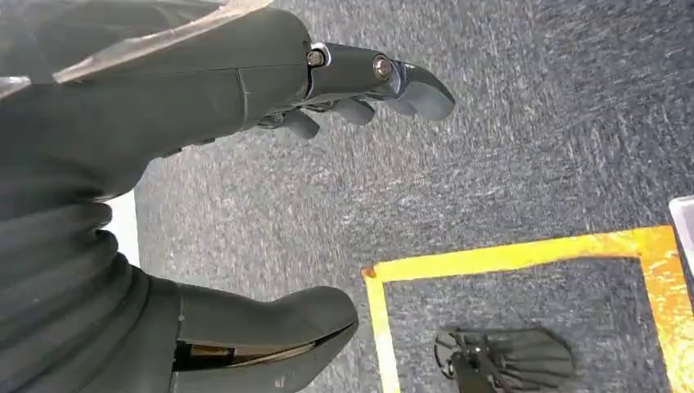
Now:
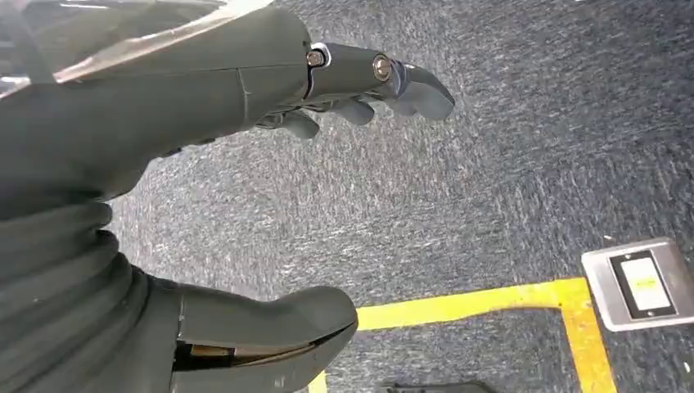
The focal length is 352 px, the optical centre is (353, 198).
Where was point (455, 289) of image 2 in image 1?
[519, 238]
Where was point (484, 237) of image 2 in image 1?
[552, 184]
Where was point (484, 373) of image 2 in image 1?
[549, 321]
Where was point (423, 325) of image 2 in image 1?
[485, 273]
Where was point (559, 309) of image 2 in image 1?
[638, 259]
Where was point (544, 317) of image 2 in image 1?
[620, 266]
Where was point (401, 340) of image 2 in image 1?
[462, 287]
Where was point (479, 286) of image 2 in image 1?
[547, 234]
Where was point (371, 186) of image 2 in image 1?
[428, 133]
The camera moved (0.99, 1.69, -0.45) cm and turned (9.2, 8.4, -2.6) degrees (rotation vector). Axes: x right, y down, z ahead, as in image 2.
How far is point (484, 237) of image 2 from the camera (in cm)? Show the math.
Same point in image 1: (552, 184)
Lens distortion: small
Without the rotation = (552, 184) rotated by (-9.2, -8.4, 2.6) degrees = (489, 247)
Parallax in y = 247 − 237 = 10 px
Pixels from centre = 247 − 198 = 49 px
Depth = (focal length × move down − pixels from centre × move ahead) ÷ parallax = (352 × 1.69 − 49 × (-0.45)) ÷ 10 = (594.88 − (-22.05)) ÷ 10 = 616.93 ÷ 10 = 61.7 cm
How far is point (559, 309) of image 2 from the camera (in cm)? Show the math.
Same point in image 1: (638, 259)
Lens distortion: small
Without the rotation = (638, 259) rotated by (-9.2, -8.4, 2.6) degrees = (567, 321)
Parallax in y = 321 − 309 = 12 px
Pixels from centre = 321 − 198 = 123 px
Depth = (focal length × move down − pixels from centre × move ahead) ÷ parallax = (352 × 1.69 − 123 × (-0.45)) ÷ 12 = (594.88 − (-55.35)) ÷ 12 = 650.23 ÷ 12 = 54.2 cm
